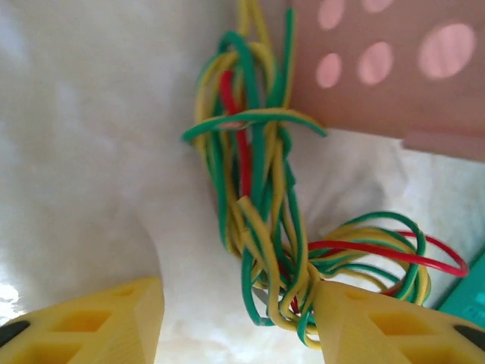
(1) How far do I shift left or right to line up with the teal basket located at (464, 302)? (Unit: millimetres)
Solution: 138 mm to the right or so.
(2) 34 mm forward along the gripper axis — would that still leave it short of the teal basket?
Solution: Yes.
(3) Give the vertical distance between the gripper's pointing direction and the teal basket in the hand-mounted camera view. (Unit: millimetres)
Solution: Around 73 mm down, I think.
